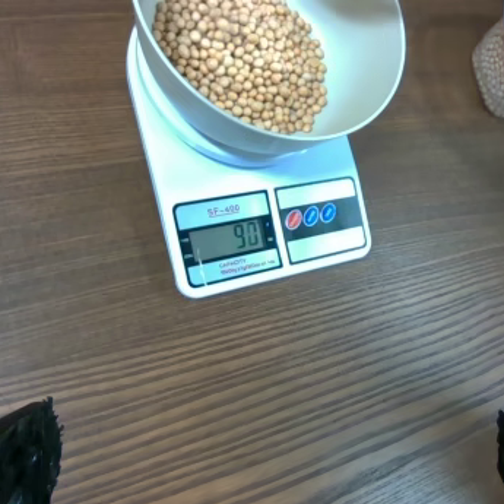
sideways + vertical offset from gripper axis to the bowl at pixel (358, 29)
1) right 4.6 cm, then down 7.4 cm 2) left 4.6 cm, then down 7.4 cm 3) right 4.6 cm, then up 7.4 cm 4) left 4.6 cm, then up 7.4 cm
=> 3
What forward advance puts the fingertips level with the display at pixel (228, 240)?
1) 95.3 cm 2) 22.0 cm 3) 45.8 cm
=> 2
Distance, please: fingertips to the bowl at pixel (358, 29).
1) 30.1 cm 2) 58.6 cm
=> 1
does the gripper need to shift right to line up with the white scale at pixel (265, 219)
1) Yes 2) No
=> 2
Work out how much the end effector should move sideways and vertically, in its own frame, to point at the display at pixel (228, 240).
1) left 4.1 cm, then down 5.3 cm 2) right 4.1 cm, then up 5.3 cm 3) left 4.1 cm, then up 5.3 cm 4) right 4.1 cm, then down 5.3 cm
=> 1
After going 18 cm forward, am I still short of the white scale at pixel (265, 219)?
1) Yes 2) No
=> 1
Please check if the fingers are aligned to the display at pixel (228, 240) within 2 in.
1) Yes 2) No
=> 2
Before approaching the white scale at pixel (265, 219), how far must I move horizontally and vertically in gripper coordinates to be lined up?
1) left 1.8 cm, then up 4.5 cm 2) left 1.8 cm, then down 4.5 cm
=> 2
